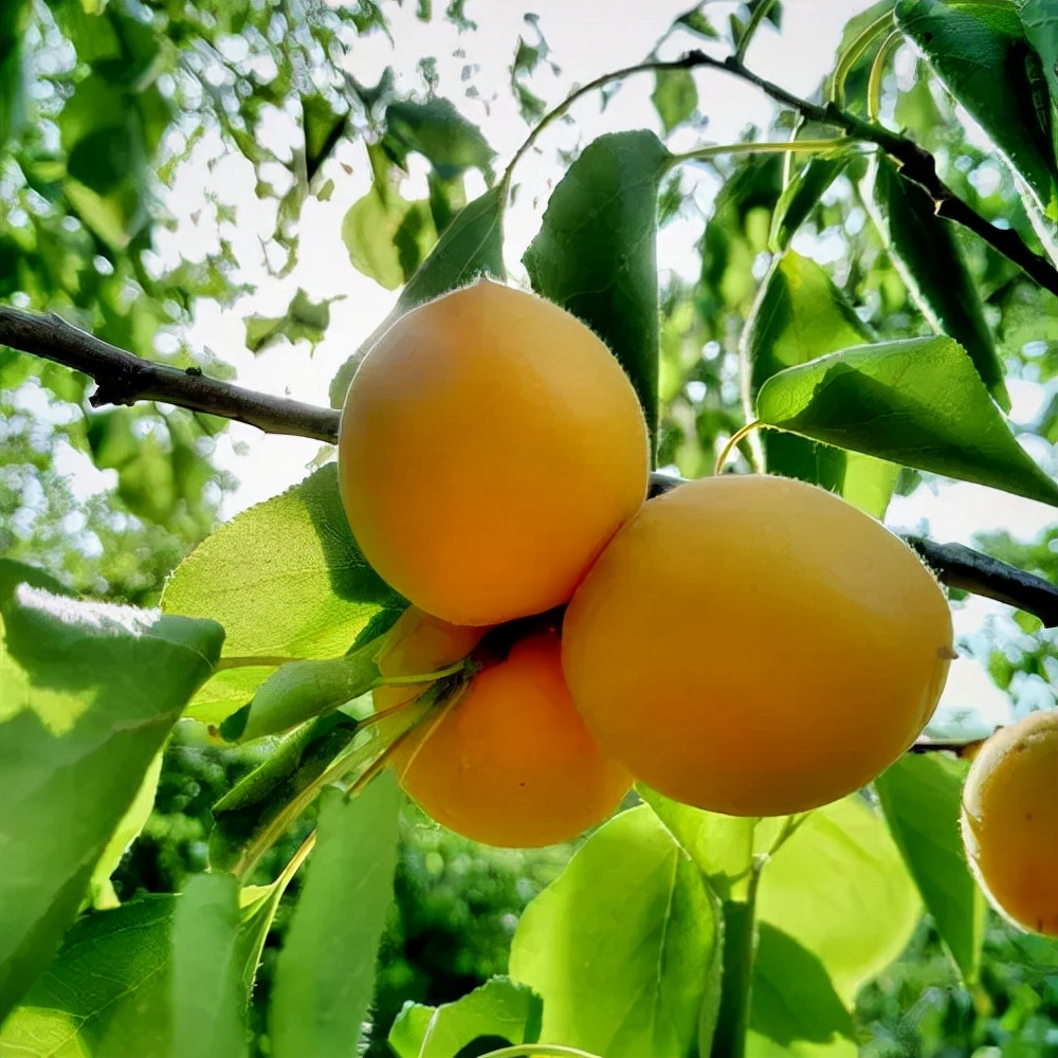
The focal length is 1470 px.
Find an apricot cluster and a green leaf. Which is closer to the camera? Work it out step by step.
Apricot cluster: pixel (643, 590), depth ≈ 17.5 cm
Green leaf: pixel (608, 252), depth ≈ 21.9 cm
Depths: 17.5 < 21.9
Answer: apricot cluster
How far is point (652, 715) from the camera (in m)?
0.172
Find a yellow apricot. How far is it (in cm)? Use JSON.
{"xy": [755, 646], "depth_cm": 16.9}
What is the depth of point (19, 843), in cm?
15.0
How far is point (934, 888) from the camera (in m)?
0.269
